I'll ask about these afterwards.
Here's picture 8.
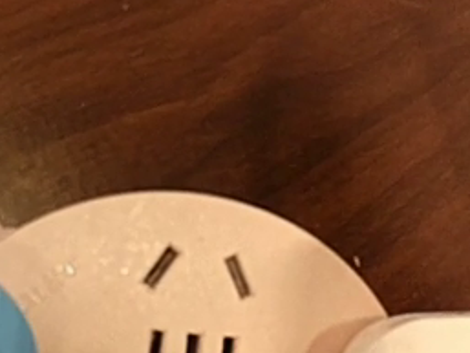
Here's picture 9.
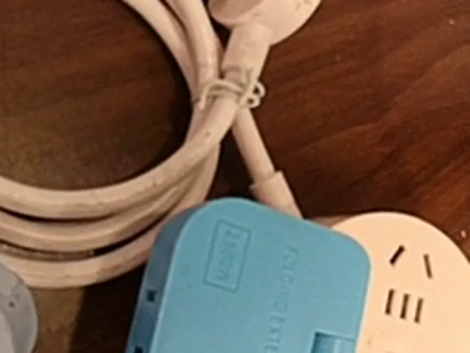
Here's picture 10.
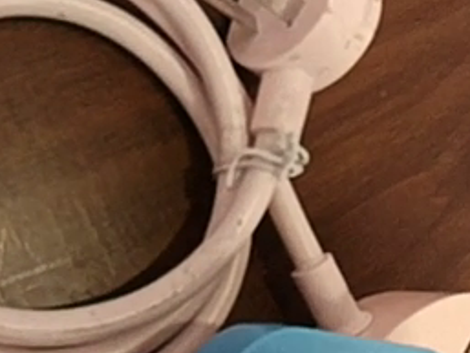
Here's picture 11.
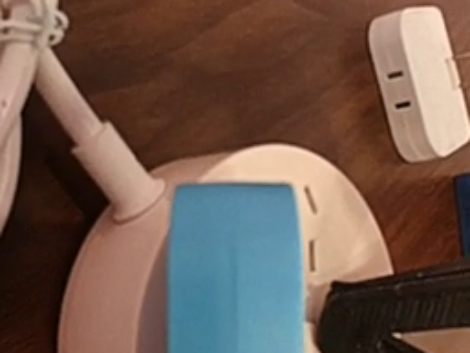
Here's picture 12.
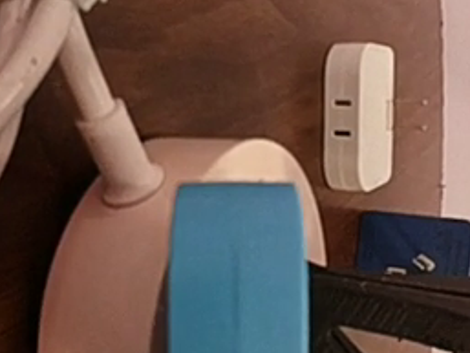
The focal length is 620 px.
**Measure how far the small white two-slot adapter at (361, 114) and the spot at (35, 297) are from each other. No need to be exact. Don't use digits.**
seventeen centimetres

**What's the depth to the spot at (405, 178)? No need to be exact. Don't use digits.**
thirty-nine centimetres

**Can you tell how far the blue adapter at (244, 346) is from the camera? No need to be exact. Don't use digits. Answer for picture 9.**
thirteen centimetres

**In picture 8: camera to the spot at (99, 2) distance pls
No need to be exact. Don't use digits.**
fourteen centimetres

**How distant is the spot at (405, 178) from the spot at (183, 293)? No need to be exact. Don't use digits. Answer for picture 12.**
thirty-four centimetres

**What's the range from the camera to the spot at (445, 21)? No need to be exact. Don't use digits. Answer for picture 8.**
twenty centimetres

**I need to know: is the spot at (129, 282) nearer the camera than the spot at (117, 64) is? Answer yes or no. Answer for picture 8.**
yes

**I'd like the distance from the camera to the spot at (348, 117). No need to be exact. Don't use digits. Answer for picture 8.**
seventeen centimetres

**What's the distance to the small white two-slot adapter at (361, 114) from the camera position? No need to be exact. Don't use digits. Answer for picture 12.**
twenty-five centimetres

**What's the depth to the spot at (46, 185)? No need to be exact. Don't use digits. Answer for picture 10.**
thirteen centimetres

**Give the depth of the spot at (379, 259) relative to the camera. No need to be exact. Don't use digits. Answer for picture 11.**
eighteen centimetres

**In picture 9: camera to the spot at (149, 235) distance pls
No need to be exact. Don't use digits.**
seventeen centimetres

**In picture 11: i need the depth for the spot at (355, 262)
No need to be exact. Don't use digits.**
seventeen centimetres

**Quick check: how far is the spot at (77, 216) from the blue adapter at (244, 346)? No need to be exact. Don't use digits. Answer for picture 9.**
five centimetres

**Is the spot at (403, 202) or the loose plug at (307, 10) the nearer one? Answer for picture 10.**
the loose plug at (307, 10)

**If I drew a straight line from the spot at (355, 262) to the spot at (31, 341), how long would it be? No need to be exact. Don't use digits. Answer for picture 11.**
nine centimetres

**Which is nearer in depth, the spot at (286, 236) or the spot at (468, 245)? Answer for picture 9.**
the spot at (286, 236)

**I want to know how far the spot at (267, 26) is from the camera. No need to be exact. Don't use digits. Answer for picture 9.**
seventeen centimetres

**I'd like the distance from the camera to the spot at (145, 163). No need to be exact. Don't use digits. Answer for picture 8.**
fourteen centimetres

